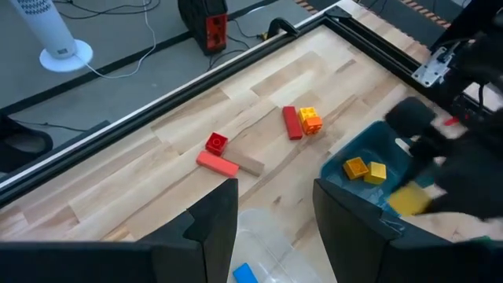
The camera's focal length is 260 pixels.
Fingertips to the orange block @ x=208, y=160: how far (m)?
The straight-line distance between the gripper tips and the orange block @ x=208, y=160 is 0.363 m.

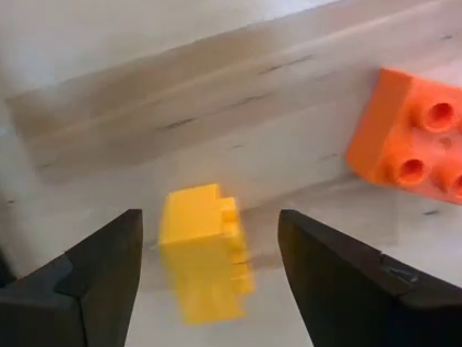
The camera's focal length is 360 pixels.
Fingertips to the orange studded block @ x=435, y=130: how far (m)?
The straight-line distance between the gripper tips and the orange studded block @ x=435, y=130 is 0.067 m.

